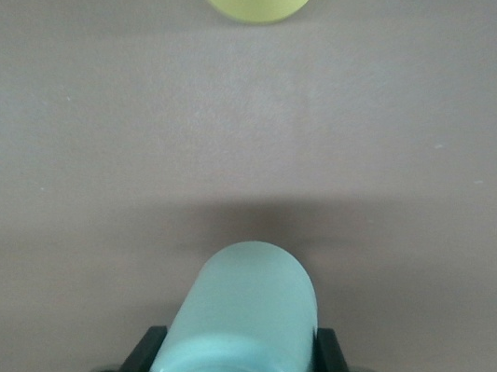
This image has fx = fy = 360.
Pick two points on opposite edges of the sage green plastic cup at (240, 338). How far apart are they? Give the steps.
Actual span ≈ 5.5 cm
Edge pixels: (165, 338), (313, 338)
Apparent span = 313 - 165 = 148 px
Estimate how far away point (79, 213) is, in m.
0.221
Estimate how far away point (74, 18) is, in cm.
20.4
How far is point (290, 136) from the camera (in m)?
0.210
